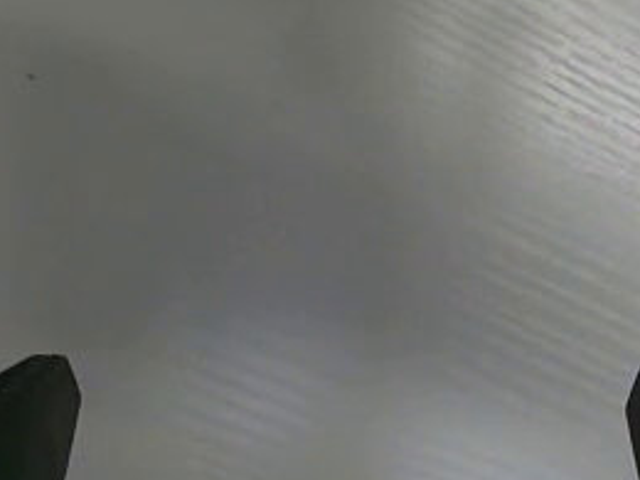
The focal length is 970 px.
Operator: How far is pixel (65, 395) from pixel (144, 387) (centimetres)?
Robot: 10
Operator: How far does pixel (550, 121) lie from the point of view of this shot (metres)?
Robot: 0.23
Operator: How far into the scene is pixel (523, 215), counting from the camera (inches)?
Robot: 9
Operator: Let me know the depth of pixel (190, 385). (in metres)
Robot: 0.25
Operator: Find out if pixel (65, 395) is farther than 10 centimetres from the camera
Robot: Yes.
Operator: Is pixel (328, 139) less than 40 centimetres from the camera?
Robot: Yes.
